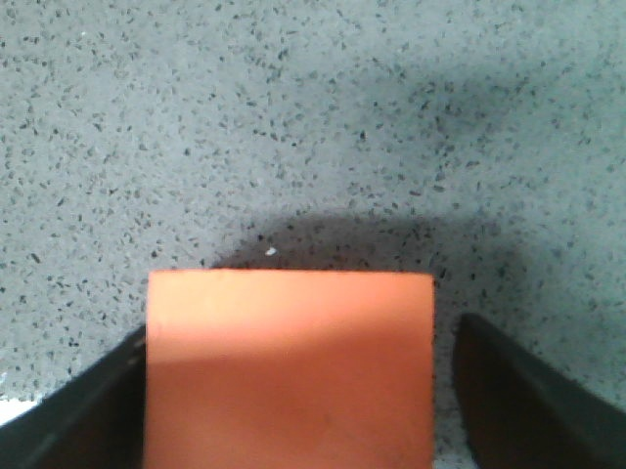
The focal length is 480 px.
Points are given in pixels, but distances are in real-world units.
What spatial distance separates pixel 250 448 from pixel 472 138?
126 millimetres

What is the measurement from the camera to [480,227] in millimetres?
167

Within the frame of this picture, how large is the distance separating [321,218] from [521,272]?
71 millimetres

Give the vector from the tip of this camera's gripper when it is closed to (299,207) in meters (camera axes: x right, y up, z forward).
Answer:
(-0.006, 0.037, 0.049)

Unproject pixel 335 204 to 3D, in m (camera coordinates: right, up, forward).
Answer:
(0.009, 0.006, 0.166)

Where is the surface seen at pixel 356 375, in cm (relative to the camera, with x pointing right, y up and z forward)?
(1.0, -3.1, 9.9)

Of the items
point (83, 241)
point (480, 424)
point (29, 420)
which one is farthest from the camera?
point (83, 241)

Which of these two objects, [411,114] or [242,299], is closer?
[242,299]

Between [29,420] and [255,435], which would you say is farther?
[255,435]

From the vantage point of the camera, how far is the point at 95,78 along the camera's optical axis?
0.552 feet

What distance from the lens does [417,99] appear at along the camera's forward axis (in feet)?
0.56

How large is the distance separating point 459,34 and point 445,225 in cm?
6.9

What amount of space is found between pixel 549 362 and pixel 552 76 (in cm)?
10.0

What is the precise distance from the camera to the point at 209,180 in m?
0.17

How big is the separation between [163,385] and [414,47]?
0.14 metres

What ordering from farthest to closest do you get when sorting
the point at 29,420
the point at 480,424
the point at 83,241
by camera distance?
1. the point at 83,241
2. the point at 480,424
3. the point at 29,420

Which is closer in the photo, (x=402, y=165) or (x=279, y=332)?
(x=279, y=332)

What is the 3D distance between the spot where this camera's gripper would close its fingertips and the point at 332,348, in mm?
18

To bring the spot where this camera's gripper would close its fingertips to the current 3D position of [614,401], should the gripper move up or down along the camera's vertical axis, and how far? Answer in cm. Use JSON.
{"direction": "down", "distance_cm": 2.7}

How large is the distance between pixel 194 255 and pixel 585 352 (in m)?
0.14

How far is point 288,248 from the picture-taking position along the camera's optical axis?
16.4cm

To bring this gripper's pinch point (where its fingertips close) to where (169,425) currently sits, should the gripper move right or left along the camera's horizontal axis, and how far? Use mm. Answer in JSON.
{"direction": "left", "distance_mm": 31}

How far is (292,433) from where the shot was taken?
9.8cm

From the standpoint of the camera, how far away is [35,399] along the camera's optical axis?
15.5 centimetres

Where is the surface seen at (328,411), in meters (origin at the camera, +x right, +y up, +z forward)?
(0.004, -0.038, 0.099)

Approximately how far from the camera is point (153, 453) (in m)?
0.10

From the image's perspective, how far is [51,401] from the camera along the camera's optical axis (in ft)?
0.26
